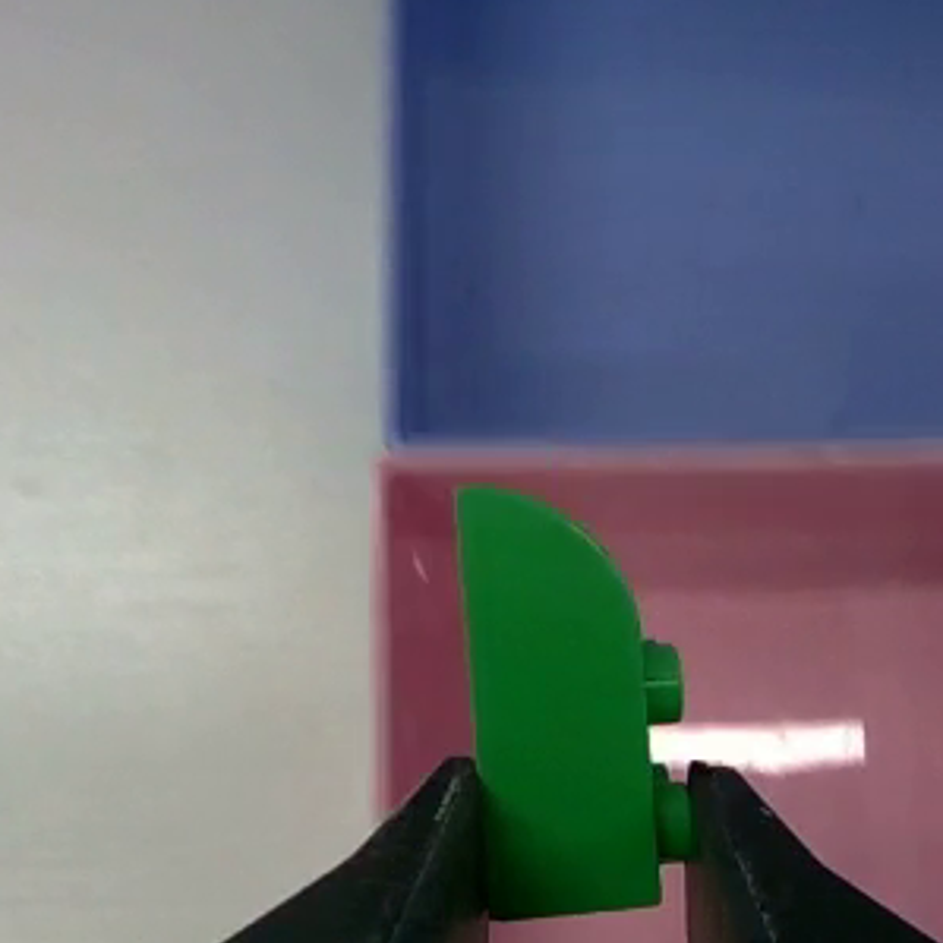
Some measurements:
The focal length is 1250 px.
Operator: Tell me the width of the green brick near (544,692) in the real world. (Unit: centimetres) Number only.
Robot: 2.3
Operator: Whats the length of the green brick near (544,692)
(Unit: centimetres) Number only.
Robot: 4.3
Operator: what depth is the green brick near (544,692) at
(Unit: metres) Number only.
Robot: 0.133
